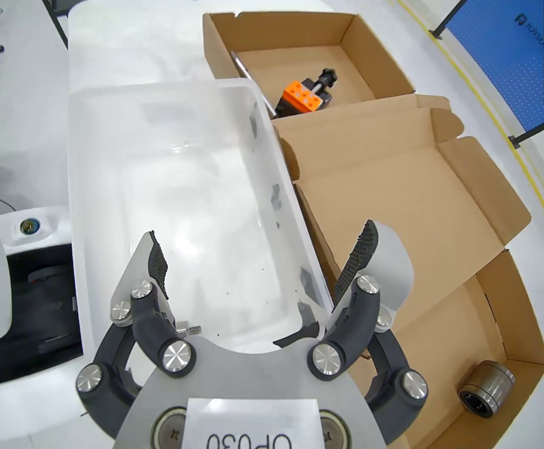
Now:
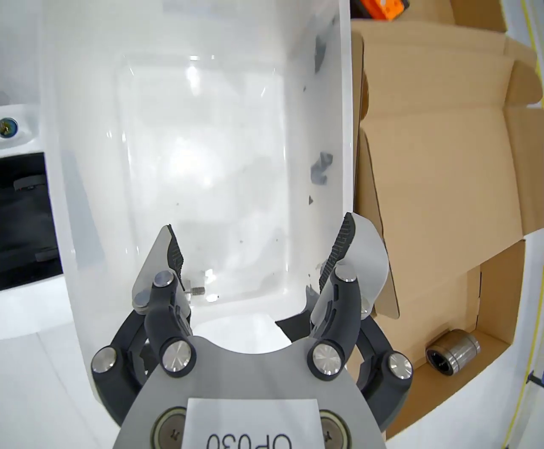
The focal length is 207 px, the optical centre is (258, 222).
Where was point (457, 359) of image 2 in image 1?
[492, 396]
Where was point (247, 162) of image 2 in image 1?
[222, 220]
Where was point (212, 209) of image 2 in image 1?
[194, 264]
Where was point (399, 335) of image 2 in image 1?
hidden
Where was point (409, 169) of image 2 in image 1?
[360, 201]
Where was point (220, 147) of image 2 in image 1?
[199, 211]
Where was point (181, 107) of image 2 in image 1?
[167, 187]
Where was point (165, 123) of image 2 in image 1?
[155, 199]
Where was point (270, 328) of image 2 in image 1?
hidden
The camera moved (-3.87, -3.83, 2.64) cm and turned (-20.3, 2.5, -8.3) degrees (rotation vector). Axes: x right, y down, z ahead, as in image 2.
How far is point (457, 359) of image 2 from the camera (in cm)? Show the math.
In image 1: (492, 396)
Lens distortion: too large to triangulate
Depth: about 29.4 cm
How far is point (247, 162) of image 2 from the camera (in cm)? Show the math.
In image 1: (222, 220)
Lens distortion: small
With the camera's turn undone = (222, 220) rotated by (20.3, -2.5, 8.3) degrees = (216, 136)
Shift in x = 216 - 247 = -31 px
Pixels from centre = 216 - 258 = -42 px
Depth = (focal length * move right - pixels from centre * move ahead) / shift = (207 * (-3.87) - (-42) * 2.64) / (-31) = (-801.09 - (-110.88)) / (-31) = -690.21 / (-31) = 22.3 cm
